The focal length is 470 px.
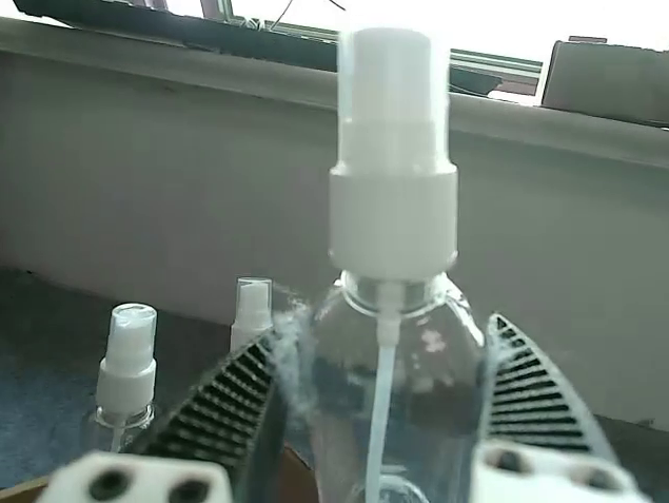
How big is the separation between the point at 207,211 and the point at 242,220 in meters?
0.039

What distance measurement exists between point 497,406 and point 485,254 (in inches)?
14.45

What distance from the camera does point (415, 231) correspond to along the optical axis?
79 millimetres

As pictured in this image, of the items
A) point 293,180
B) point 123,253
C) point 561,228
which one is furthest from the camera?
point 123,253

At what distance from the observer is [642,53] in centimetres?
34.3

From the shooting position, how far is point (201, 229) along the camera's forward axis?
0.493 metres

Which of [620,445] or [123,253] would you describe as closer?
[620,445]

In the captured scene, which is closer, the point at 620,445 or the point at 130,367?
the point at 130,367

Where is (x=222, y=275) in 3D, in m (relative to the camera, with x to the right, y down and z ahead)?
(-0.118, 0.026, 0.502)

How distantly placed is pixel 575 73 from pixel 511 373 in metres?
0.346

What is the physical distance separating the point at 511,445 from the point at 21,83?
57.9cm

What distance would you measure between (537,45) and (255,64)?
1.741 feet

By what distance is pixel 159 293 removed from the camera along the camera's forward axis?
524 millimetres

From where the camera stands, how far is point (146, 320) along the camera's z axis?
198mm

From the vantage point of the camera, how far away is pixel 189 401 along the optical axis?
9.3 centimetres

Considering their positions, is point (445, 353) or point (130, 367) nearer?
point (445, 353)

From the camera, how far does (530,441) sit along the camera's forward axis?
0.262 feet

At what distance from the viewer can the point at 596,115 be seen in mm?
368

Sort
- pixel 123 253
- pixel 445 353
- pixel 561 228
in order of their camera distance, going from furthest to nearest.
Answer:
pixel 123 253 → pixel 561 228 → pixel 445 353

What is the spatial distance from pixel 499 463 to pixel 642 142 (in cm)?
38.6

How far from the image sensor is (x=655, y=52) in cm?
34.0

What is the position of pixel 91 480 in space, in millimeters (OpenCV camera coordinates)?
(-37, 35, 73)

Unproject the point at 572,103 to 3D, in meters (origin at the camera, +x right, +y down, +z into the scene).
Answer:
(0.185, -0.115, 0.371)
